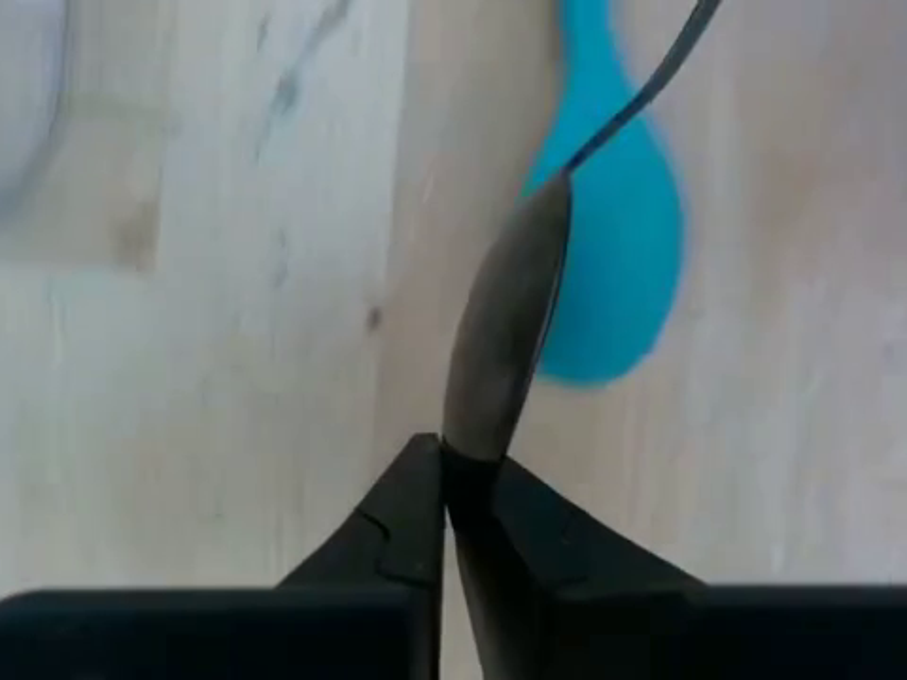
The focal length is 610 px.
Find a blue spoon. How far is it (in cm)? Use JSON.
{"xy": [615, 227], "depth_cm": 12.7}
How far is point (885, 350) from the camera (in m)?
0.133
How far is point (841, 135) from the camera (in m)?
0.132
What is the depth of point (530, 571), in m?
0.062
